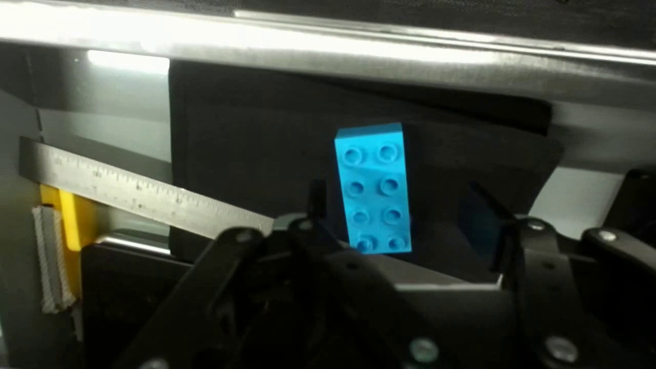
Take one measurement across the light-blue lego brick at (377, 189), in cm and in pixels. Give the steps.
True size ≈ 3.4 cm
Endpoints: (341, 193), (407, 187)
Apparent size = √((407 - 341)² + (193 - 187)²) = 66 px
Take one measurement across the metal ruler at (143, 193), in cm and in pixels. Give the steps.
True size ≈ 2.5 cm
Endpoints: (136, 215), (148, 178)
Apparent size = √((148 - 136)² + (215 - 178)²) = 39 px
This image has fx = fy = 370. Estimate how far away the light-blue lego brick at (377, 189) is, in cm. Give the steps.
Distance = focal length · true size / apparent size = 370 · 3.4 / 66 = 19.1 cm
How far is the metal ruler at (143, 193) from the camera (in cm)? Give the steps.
Distance = focal length · true size / apparent size = 370 · 2.5 / 39 = 23.7 cm
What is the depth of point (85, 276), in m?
0.249
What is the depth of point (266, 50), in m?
0.148
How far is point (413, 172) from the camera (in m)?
0.211
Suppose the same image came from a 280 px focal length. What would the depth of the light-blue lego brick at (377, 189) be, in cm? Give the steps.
Distance = focal length · true size / apparent size = 280 · 3.4 / 66 = 14.4 cm
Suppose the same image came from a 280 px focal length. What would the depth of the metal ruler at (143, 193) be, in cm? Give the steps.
Distance = focal length · true size / apparent size = 280 · 2.5 / 39 = 17.9 cm
